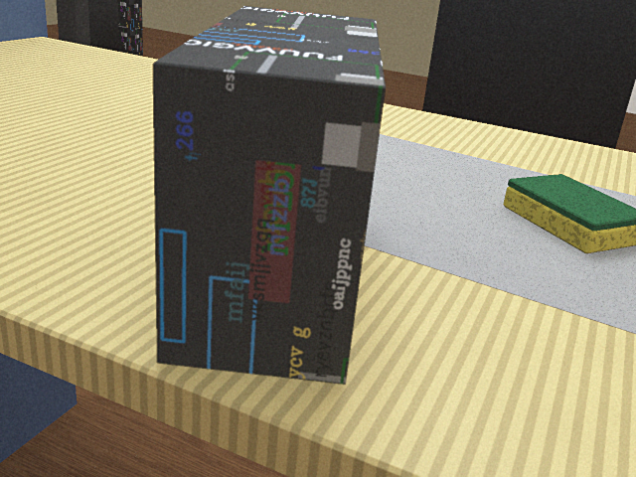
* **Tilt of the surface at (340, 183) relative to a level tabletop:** 90°
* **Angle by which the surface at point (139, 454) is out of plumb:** 90°
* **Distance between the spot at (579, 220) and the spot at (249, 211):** 30.0 cm
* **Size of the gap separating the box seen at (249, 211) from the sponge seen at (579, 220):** 13.5 cm
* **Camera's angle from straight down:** 65°
